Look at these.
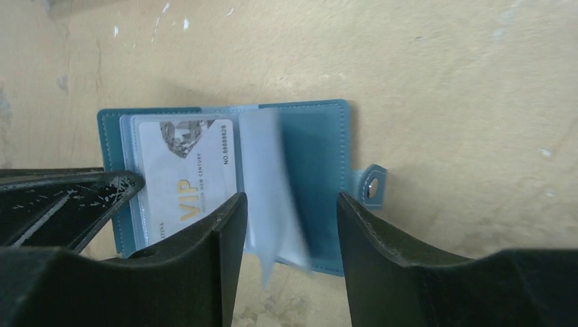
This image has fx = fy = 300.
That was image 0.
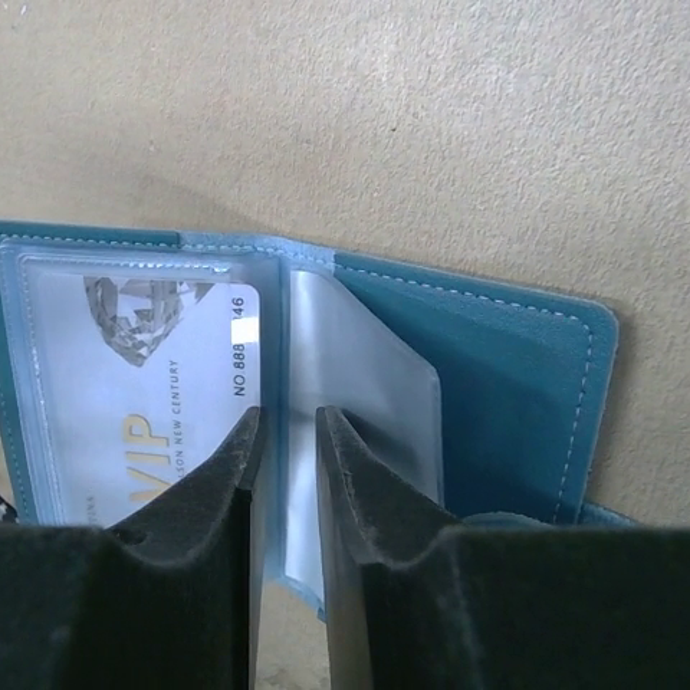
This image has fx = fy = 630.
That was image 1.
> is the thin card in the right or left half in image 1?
left
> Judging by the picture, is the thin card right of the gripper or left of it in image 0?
left
